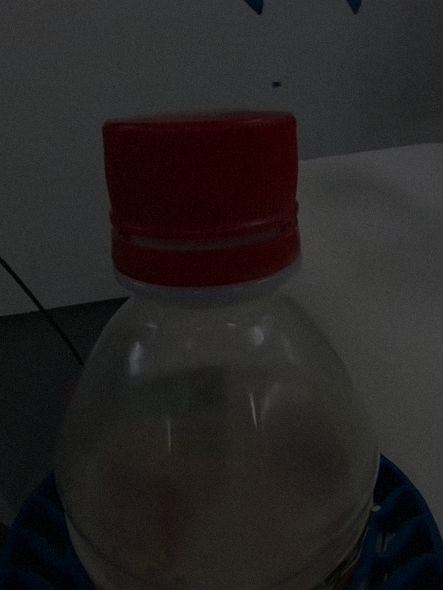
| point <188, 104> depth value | 1.7 meters |
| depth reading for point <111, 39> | 1.6 meters |
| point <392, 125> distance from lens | 1.8 meters |
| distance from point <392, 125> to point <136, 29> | 1.1 meters |
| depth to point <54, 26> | 1.5 meters |
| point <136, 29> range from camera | 1.6 meters |
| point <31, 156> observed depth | 1.7 meters |
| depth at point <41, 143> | 1.7 meters |
